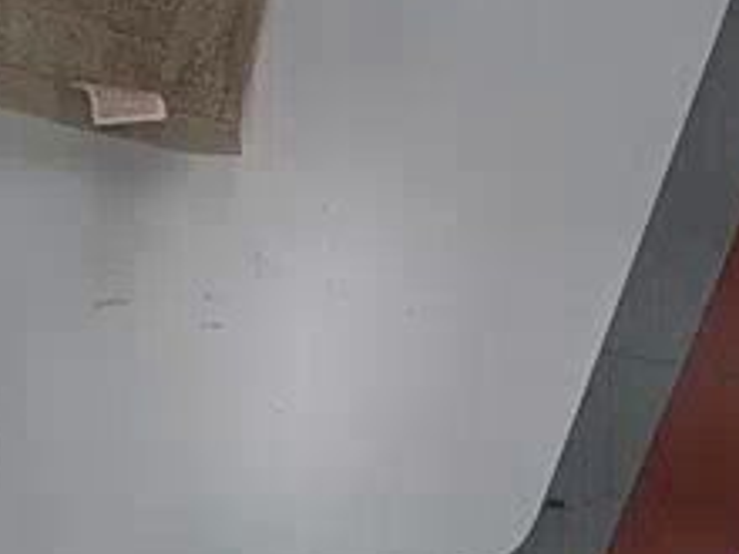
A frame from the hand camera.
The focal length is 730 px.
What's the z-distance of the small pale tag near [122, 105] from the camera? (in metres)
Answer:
0.262 metres, roughly.
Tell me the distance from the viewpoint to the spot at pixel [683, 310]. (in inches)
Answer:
78.4 inches, roughly.
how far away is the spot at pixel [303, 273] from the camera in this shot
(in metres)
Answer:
The camera is 0.346 metres from the spot at pixel [303, 273].
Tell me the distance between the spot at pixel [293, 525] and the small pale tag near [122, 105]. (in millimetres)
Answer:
Estimated: 239 millimetres.
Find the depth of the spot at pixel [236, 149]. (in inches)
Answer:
Close to 11.7 inches.
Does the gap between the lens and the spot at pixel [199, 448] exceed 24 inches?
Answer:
No.
